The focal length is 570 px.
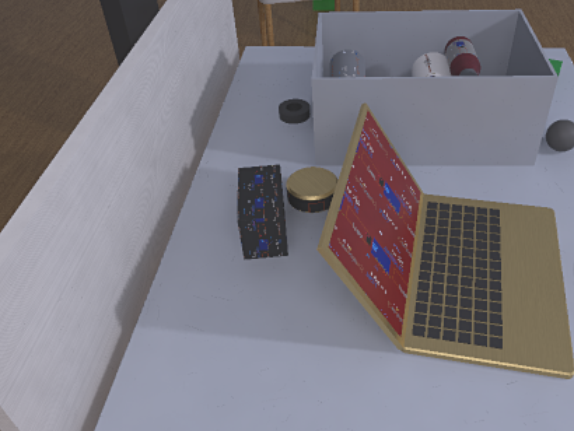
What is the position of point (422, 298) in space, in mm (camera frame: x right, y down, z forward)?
(181, 111, 756)

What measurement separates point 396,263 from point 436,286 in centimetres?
6.6

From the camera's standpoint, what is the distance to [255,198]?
835 millimetres

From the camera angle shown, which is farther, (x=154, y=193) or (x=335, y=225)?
(x=154, y=193)

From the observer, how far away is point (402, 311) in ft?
2.39

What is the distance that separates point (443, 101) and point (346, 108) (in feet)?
0.51

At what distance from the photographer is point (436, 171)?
0.98m

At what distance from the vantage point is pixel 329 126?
3.133 feet

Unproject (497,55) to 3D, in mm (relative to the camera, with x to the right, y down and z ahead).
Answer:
(416, -316, 1109)

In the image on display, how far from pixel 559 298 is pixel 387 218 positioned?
0.821ft

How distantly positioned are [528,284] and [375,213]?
0.23 meters

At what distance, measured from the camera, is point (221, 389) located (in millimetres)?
693

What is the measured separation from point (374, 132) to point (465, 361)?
34.3cm

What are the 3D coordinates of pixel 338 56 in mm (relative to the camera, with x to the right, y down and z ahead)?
(97, -301, 1082)

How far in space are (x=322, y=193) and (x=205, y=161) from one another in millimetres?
258

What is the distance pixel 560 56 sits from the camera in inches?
49.39

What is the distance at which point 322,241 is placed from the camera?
62.7 cm

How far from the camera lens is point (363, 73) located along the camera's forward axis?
106.4cm

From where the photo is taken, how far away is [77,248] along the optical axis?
0.66m
